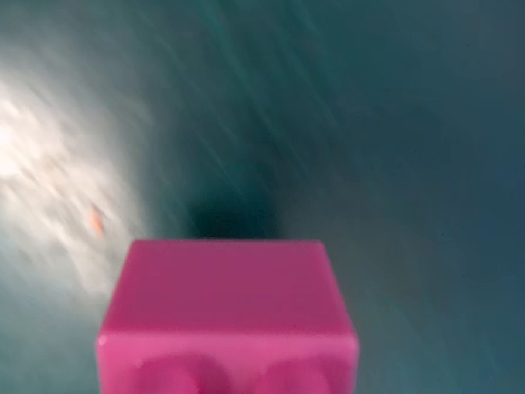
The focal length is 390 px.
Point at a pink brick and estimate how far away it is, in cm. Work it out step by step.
Pixel: (225, 350)
Opposite edges: (99, 375), (354, 375)
Size in the image = 354 - 99 = 255 px
True size: about 4.0 cm
Distance = focal length * true size / size in the image = 390 * 4.0 / 255 = 6.1 cm
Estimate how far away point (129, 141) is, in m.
0.094
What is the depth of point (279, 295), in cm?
6.8
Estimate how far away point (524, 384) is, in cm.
12.6
